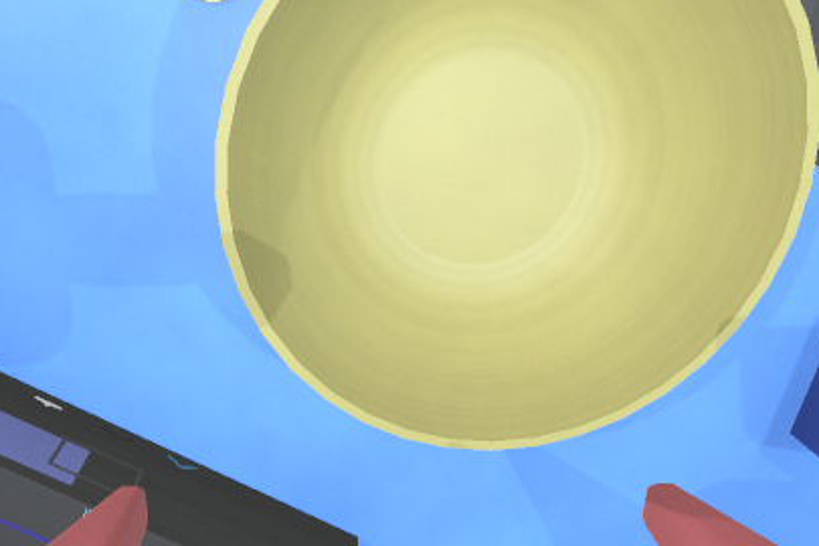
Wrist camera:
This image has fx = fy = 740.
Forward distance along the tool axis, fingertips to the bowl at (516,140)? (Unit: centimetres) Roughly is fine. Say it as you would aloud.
fourteen centimetres
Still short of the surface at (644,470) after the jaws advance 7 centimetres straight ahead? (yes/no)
yes
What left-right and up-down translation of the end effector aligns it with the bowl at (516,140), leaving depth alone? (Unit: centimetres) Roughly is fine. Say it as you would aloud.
right: five centimetres, up: four centimetres
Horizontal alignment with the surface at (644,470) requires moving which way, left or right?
right
